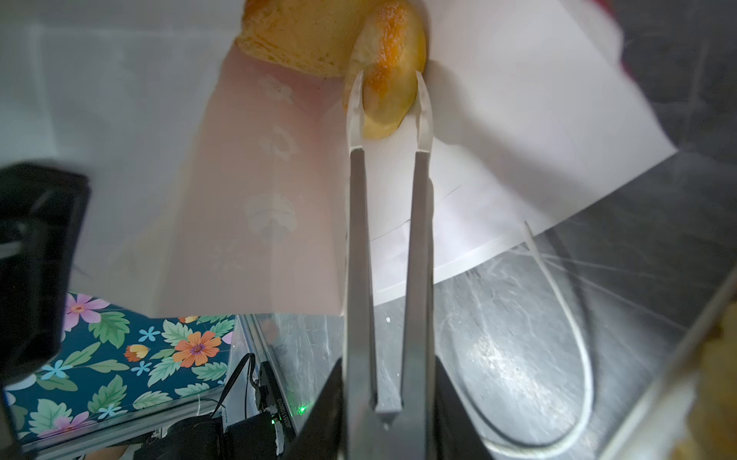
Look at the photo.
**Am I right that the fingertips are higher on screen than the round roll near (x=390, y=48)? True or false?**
False.

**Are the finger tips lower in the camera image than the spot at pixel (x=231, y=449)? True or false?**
False.

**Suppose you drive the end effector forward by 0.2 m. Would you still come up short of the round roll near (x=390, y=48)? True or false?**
false

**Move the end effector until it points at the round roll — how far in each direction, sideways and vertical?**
Slide 0.005 m right and 0.106 m up.

